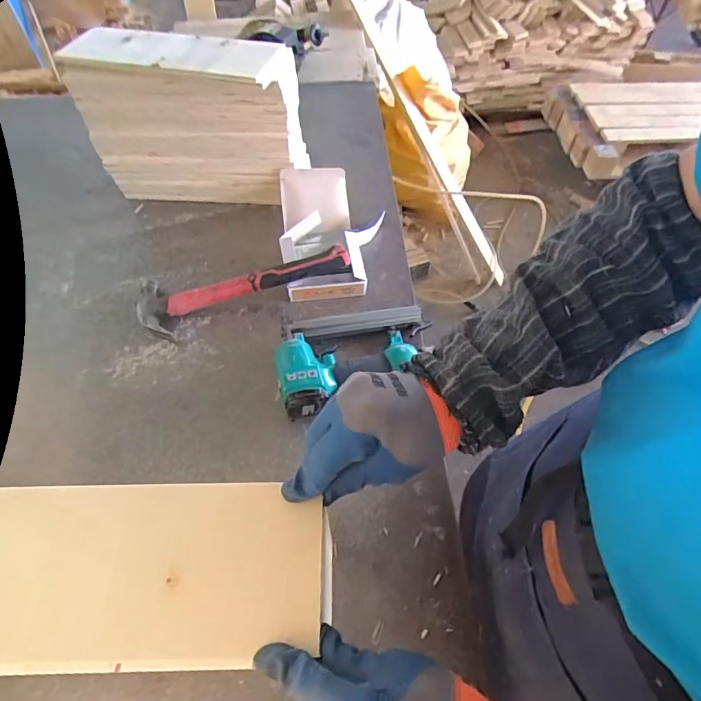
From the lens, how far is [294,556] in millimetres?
334

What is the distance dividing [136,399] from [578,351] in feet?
1.796

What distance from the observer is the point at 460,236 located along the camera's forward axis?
6.263ft

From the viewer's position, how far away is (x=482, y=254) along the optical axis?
1766 millimetres

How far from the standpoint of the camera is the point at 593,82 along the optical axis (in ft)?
7.532

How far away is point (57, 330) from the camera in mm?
721

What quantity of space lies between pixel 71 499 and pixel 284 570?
172mm

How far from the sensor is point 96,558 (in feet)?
1.084

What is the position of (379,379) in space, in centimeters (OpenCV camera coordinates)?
(2.1, 2.1, 33.7)

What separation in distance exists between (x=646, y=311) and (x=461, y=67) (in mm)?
2302

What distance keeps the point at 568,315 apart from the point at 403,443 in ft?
0.523

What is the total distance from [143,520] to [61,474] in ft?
1.043

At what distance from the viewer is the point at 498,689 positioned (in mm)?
521

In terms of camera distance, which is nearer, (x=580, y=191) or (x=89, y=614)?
(x=89, y=614)

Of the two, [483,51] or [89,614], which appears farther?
[483,51]

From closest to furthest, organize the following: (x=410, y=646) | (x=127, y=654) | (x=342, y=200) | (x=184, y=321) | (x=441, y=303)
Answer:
1. (x=127, y=654)
2. (x=410, y=646)
3. (x=184, y=321)
4. (x=342, y=200)
5. (x=441, y=303)

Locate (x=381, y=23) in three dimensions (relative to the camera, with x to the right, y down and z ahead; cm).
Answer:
(11.2, -116.6, 164.2)

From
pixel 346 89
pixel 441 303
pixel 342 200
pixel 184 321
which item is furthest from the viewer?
pixel 441 303

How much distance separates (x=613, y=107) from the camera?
2.128 m

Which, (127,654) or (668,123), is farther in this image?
(668,123)

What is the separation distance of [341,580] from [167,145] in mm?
760

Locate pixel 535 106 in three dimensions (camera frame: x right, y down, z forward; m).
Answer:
(0.955, -1.261, 2.378)

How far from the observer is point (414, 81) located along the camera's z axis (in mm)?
1475
